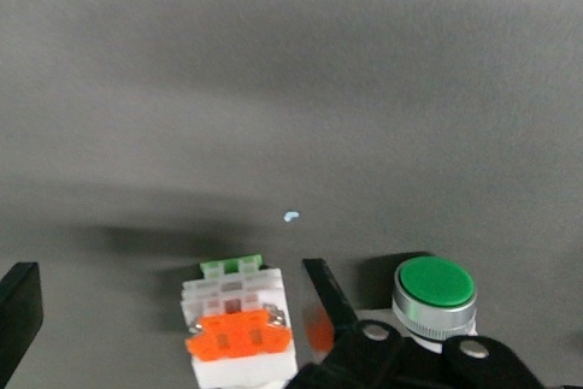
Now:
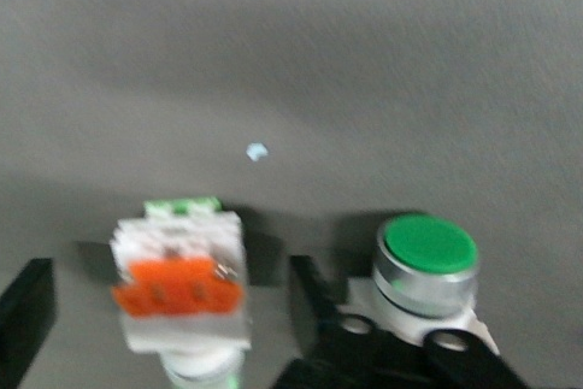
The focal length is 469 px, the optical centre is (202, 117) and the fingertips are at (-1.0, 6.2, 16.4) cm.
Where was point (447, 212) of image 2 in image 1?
[448, 252]
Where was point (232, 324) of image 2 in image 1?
[284, 361]
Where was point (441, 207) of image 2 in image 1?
[443, 249]
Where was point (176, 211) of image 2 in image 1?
[229, 270]
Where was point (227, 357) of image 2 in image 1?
[278, 387]
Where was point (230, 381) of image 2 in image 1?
out of view
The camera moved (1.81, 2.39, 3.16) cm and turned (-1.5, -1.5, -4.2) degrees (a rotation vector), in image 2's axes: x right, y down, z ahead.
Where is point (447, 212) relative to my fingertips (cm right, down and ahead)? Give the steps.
Same point in image 1: (448, 252)
Lens distortion: small
Without the rotation = (448, 252) rotated by (1.5, 1.5, 4.2) degrees = (452, 259)
Disparity in y = 259 − 212 = 47 px
Pixels from centre = 259 − 117 = 142 px
Depth = (focal length × move down − pixels from centre × move ahead) / disparity = (469 × 2.39 − 142 × 3.16) / 47 = (1120.91 − 448.72) / 47 = 672.19 / 47 = 14.3 cm
Right of the camera = (x − centre x) × depth / focal length = (447 − 202) × 14.3 / 469 = 7.5 cm
Down from the camera = (y − centre y) × depth / focal length = (212 − 117) × 14.3 / 469 = 2.9 cm
Offset = (right, down, depth) − fingertips = (7.5, 2.9, 14.3) − (-1.0, 6.2, 16.4) = (8.5, -3.3, -2.1) cm
Would closing now pinch that exact spot? no
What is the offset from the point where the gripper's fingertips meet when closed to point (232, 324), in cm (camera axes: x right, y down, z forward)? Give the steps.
Same point in image 1: (284, 361)
Lens distortion: small
Without the rotation = (284, 361) rotated by (1.5, 1.5, 4.2) degrees = (278, 352)
Disparity in x = 278 − 232 = 46 px
Pixels from centre = 278 − 202 = 76 px
Depth = (focal length × move right − pixels from centre × move ahead) / disparity = (469 × 1.81 − 76 × 3.16) / 46 = (848.89 − 240.16) / 46 = 608.73 / 46 = 13.2 cm
Right of the camera = (x − centre x) × depth / focal length = (232 − 202) × 13.2 / 469 = 0.8 cm
Down from the camera = (y − centre y) × depth / focal length = (324 − 117) × 13.2 / 469 = 5.8 cm
Offset = (right, down, depth) − fingertips = (0.8, 5.8, 13.2) − (-1.0, 6.2, 16.4) = (1.8, -0.4, -3.2) cm
Would closing now pinch that exact spot? maybe
